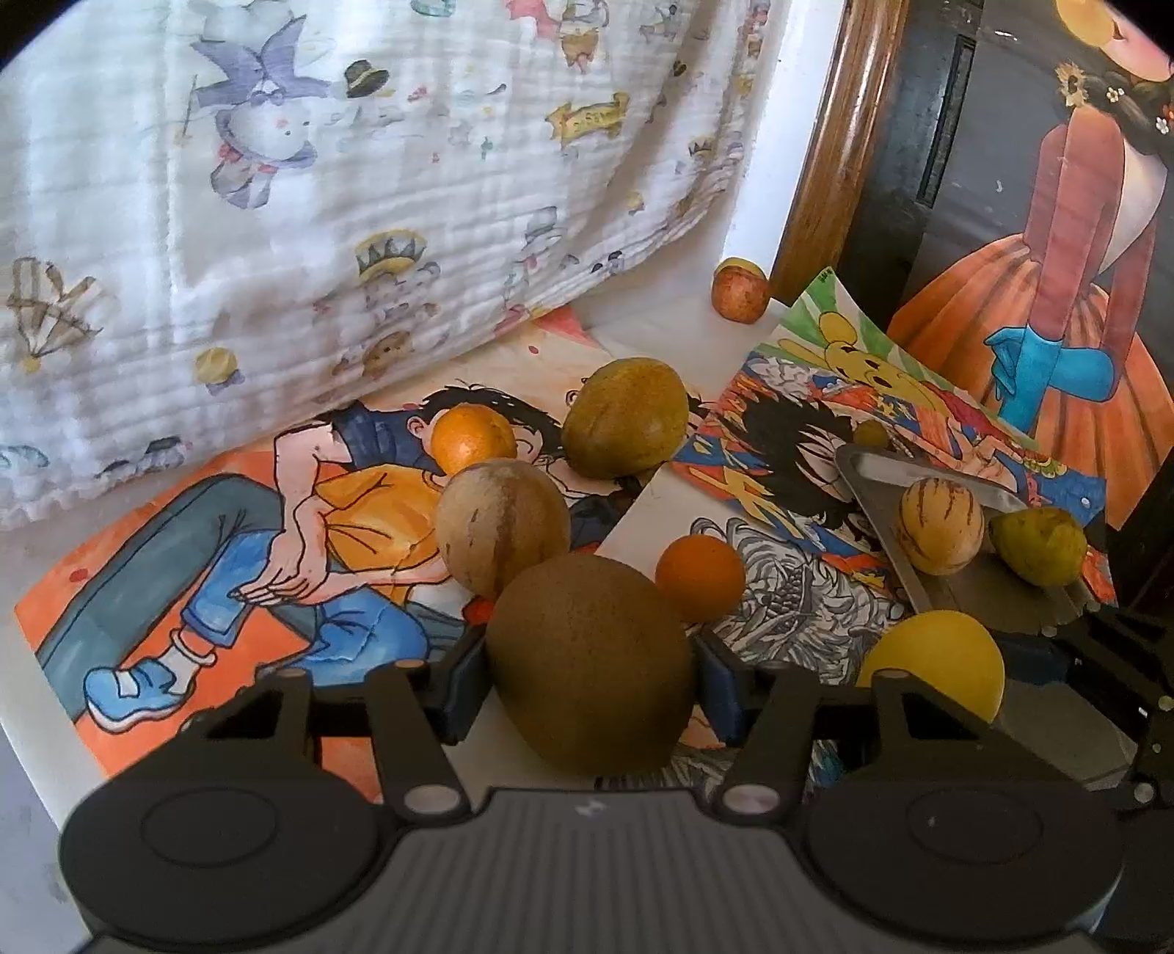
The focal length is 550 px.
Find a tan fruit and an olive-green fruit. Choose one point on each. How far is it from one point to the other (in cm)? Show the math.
Tan fruit: at (503, 529), depth ~ 16.8 cm
Olive-green fruit: at (628, 419), depth ~ 24.2 cm
Offset across the image ~ 6.4 cm
Depth offset = 24.2 - 16.8 = 7.4 cm
Distance = sqrt(offset across the image**2 + depth offset**2) = sqrt(6.4**2 + 7.4**2) = 9.8 cm
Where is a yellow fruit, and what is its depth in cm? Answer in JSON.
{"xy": [932, 661], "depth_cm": 14.1}
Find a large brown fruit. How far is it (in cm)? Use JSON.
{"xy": [591, 661], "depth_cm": 12.3}
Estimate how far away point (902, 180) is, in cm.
62.2
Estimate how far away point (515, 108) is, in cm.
19.2
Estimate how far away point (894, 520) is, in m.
0.274
